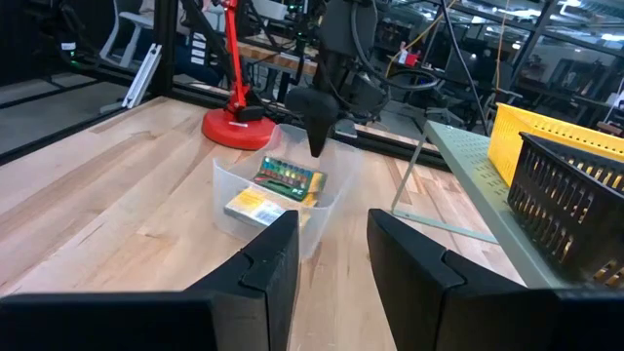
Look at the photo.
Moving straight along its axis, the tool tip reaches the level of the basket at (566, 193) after 60 mm.
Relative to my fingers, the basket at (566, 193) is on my right.
